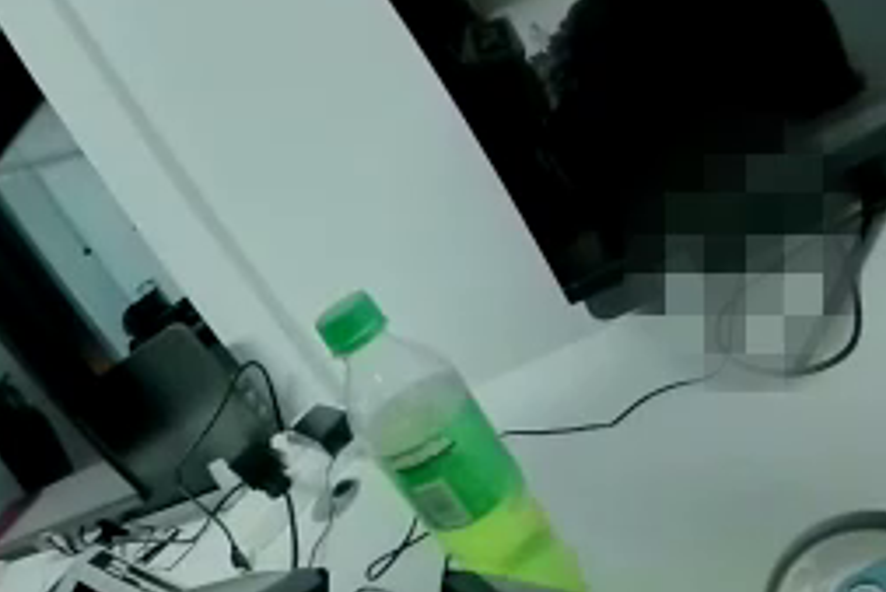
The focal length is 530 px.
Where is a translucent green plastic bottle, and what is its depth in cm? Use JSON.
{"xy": [407, 401], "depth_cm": 24.1}
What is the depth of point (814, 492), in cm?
26.0
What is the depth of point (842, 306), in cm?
34.9
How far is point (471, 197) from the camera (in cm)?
60.3
